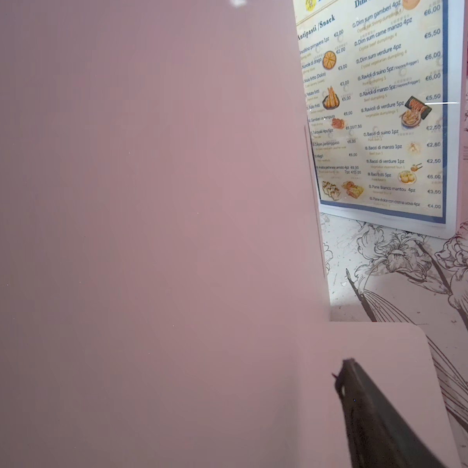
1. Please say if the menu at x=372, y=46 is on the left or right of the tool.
Right!
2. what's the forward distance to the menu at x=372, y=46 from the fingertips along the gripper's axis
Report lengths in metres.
About 0.294 m along the axis.
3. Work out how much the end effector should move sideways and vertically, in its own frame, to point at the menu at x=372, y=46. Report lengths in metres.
It's 0.119 m to the right and 0.128 m up.
